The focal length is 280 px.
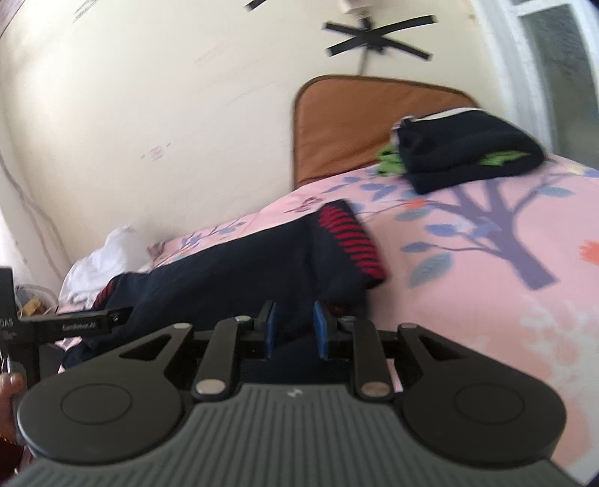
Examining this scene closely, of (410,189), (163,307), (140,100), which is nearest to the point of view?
(163,307)

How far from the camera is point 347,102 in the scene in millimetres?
459

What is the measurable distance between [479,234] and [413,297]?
0.087 metres

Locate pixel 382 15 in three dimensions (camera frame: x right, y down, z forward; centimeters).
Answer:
(17.3, -42.7, 38.1)

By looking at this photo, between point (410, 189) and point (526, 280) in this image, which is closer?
point (526, 280)

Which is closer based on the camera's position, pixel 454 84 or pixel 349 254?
pixel 349 254

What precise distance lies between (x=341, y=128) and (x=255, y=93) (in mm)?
179

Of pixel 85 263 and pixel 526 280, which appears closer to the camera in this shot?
pixel 526 280

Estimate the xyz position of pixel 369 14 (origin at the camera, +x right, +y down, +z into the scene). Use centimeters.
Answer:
(14.8, -42.5, 38.4)

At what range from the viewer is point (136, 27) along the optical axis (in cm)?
41.7

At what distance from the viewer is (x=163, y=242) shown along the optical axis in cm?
64.1

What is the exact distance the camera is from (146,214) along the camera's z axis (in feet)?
2.048

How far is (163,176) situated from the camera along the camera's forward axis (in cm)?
57.6

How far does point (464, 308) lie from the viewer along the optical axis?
0.149m

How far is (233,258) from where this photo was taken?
251 mm

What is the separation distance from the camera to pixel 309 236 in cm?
24.7

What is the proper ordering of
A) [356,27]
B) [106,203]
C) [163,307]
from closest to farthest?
[163,307], [356,27], [106,203]

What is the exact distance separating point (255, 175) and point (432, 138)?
35.3 centimetres

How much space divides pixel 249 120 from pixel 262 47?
0.151 m

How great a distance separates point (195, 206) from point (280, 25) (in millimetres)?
426

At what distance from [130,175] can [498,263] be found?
27.65 inches

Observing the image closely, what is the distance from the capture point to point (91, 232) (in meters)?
0.667

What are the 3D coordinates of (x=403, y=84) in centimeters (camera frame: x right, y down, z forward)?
(20.9, -28.8, 43.1)
